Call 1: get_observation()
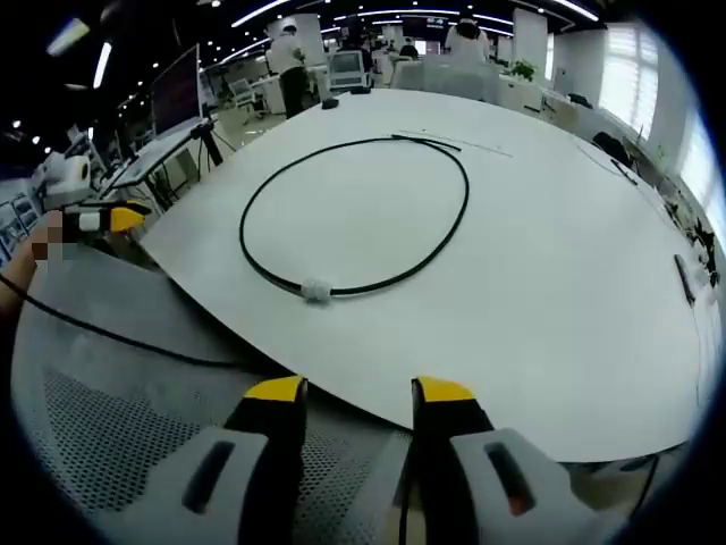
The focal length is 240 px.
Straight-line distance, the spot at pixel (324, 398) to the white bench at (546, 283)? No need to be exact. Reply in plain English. Around 290 mm, point to point.
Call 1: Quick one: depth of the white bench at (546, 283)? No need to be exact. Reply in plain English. Estimated at 239 mm.
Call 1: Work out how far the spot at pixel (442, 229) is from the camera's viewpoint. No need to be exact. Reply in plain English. I'd say 308 mm.
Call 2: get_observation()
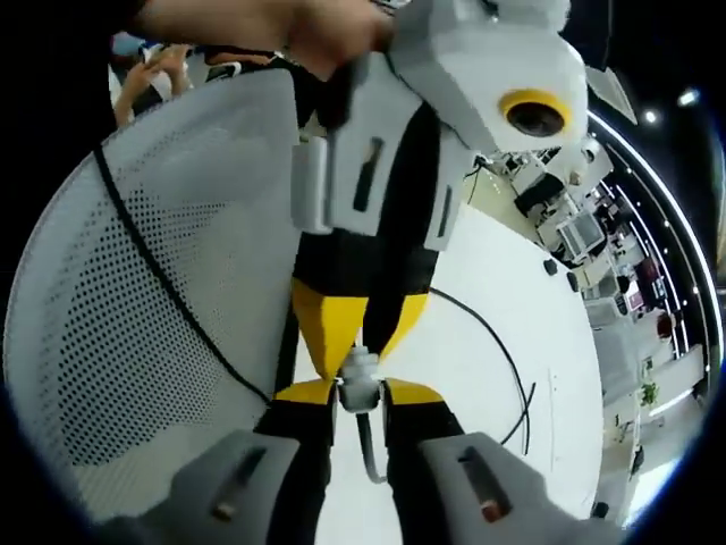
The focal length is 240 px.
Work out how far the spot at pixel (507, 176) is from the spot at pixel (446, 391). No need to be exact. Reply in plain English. Just about 4821 mm.
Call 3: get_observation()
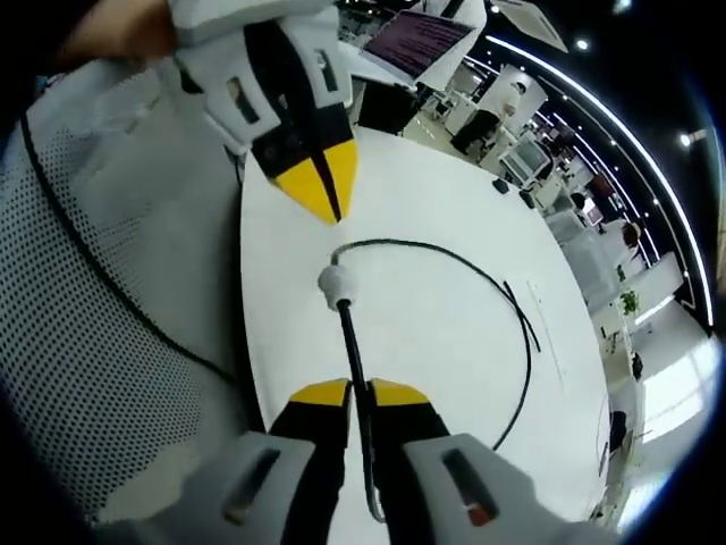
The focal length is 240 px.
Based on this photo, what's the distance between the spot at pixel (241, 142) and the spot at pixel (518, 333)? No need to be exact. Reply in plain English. About 480 mm.
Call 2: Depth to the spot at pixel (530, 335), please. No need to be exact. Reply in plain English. Estimated at 440 mm.
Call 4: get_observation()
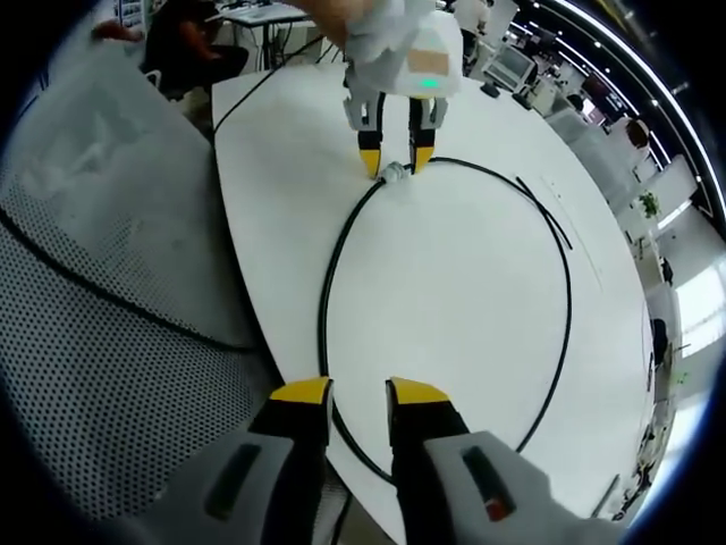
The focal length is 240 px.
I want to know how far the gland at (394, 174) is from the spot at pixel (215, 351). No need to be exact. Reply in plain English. They're about 243 mm apart.
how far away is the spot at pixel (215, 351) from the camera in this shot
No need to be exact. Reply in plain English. Looks like 149 mm.
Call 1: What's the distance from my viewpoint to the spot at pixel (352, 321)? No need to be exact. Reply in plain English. Roughly 243 mm.
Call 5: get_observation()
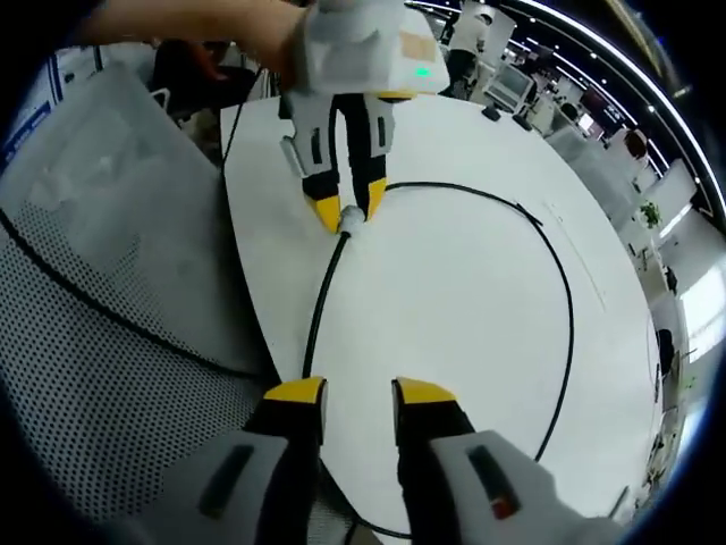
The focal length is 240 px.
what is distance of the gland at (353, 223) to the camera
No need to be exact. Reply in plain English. It's roughly 200 mm from the lens.
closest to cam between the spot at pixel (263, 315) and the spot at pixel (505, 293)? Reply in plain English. The closer one is the spot at pixel (263, 315).
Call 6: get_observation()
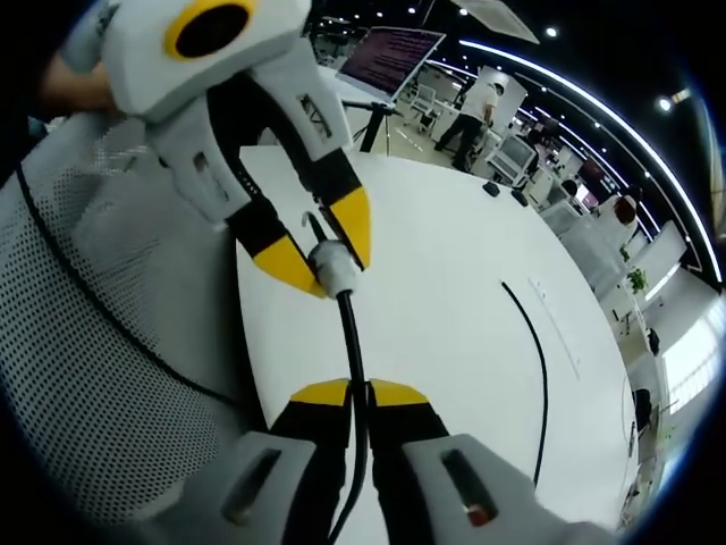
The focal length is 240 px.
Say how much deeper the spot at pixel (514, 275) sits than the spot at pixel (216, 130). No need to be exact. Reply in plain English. Looks like 377 mm.
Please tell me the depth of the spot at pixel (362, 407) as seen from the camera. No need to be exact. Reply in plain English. Roughly 108 mm from the viewpoint.
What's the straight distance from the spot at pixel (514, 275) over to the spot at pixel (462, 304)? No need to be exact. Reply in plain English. Roughly 212 mm.
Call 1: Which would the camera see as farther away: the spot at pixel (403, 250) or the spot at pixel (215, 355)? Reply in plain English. That would be the spot at pixel (403, 250).
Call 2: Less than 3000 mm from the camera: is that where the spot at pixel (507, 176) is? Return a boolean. false
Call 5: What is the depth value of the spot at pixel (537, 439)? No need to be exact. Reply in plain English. Estimated at 180 mm.
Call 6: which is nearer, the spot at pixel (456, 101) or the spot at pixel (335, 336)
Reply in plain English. Pretty sure it's the spot at pixel (335, 336).
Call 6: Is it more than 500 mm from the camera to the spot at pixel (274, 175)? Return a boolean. false
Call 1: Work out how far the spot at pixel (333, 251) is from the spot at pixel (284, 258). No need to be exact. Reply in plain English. 67 mm or so.
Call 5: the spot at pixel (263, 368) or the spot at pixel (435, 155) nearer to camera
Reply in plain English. The spot at pixel (263, 368) is closer.
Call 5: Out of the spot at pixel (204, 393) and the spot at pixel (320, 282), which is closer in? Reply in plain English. The spot at pixel (204, 393) sits closer.
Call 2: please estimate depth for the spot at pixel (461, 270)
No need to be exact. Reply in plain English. Close to 444 mm.
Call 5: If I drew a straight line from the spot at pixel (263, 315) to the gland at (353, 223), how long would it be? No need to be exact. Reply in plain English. About 116 mm, straight-line.
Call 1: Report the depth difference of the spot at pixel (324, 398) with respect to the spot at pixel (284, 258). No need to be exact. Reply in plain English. -101 mm.
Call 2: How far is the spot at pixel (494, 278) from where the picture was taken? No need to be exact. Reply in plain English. 478 mm from the camera.
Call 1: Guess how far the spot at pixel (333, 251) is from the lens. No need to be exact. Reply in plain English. It's about 303 mm away.
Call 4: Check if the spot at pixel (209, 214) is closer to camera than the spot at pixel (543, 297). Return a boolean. true
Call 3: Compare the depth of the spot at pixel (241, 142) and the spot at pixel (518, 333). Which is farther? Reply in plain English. The spot at pixel (518, 333), I'd say.
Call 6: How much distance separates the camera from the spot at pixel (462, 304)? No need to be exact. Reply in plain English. It's about 342 mm away.
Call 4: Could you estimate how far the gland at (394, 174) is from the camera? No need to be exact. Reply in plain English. 246 mm from the camera.
